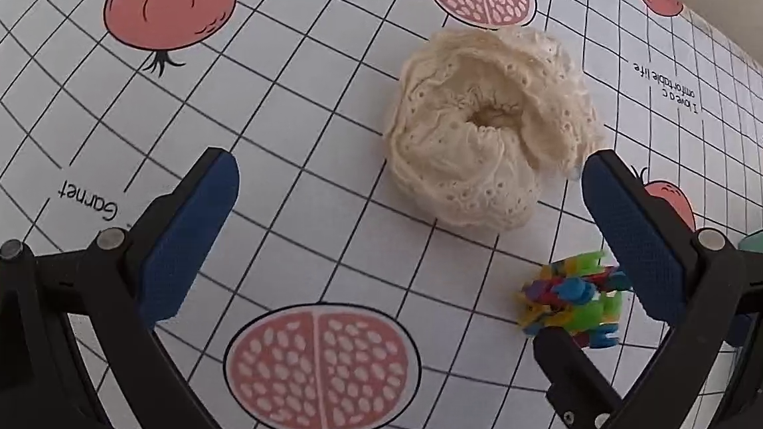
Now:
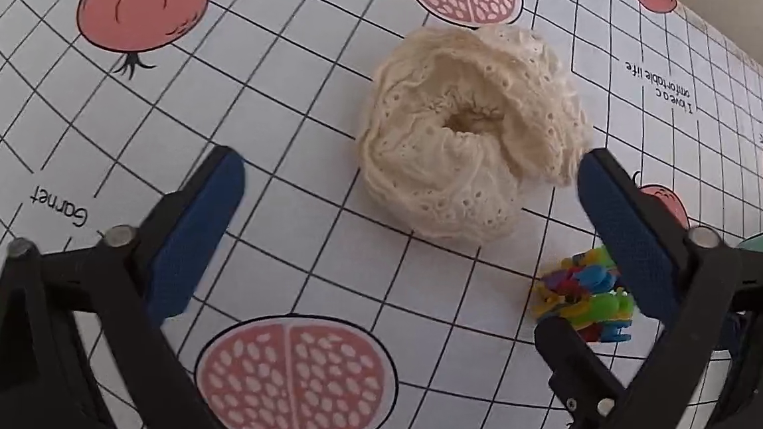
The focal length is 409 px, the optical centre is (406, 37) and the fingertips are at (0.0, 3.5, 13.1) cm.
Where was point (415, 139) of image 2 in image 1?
[440, 133]
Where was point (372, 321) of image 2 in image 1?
[397, 308]
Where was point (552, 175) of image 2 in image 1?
[567, 168]
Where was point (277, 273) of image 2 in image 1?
[306, 262]
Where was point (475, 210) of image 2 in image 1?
[497, 200]
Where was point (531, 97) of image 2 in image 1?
[548, 95]
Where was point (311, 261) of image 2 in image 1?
[340, 251]
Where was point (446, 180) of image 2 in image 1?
[470, 172]
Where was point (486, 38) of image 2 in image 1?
[505, 38]
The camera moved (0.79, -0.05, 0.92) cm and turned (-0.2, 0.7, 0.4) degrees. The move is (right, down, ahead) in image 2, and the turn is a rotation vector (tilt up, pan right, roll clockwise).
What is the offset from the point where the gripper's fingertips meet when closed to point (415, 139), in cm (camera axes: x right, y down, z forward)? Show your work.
In image 1: (440, 133)
Lens distortion: small
Corrected for the turn = (440, 133) rotated by (0.2, -0.7, -0.4) degrees = (436, 131)
Parallax in x = 436 - 415 = 21 px
Pixels from centre = 436 - 406 = 30 px
Depth = (focal length × move right - pixels from centre × move ahead) / parallax = (409 × 0.79 - 30 × 0.92) / 21 = (323.11 - 27.6) / 21 = 295.51 / 21 = 14.1 cm
Right of the camera = (x - centre x) × depth / focal length = (415 - 406) × 14.1 / 409 = 0.3 cm
Down from the camera = (y - centre y) × depth / focal length = (139 - 37) × 14.1 / 409 = 3.5 cm
From the fingertips = (right, down, depth) - fingertips = (0.3, 3.5, 14.1) - (0.0, 3.5, 13.1) = (0.3, 0.0, 1.0) cm
If I closed now, would that point be between the fingertips? maybe
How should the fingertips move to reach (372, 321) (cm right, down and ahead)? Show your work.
In image 1: (397, 308)
Lens distortion: too large to triangulate
Depth ≈ 12.2 cm
Right of the camera ≈ -1.2 cm
Down from the camera ≈ 10.3 cm
From the fingertips = (right, down, depth) - fingertips = (-1.2, 10.3, 12.2) - (0.0, 3.5, 13.1) = (-1.2, 6.8, -0.9) cm
If I closed now, would that point be between the fingertips? no
